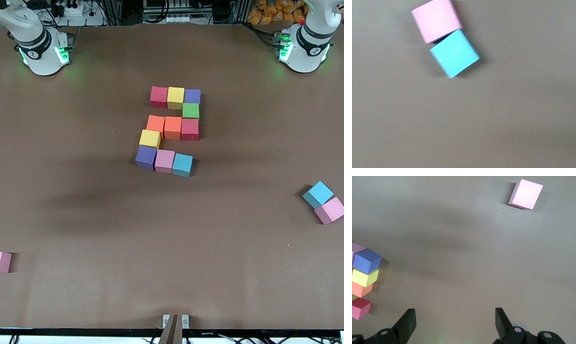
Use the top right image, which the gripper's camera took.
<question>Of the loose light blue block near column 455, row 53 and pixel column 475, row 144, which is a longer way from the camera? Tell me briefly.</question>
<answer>I'd go with pixel column 475, row 144.</answer>
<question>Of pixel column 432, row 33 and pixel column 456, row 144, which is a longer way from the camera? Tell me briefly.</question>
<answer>I'd go with pixel column 456, row 144.</answer>
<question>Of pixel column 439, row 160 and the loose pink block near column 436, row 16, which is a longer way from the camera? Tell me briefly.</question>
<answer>I'd go with pixel column 439, row 160.</answer>
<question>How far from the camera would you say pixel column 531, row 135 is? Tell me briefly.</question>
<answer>The camera is 24.2in from pixel column 531, row 135.</answer>
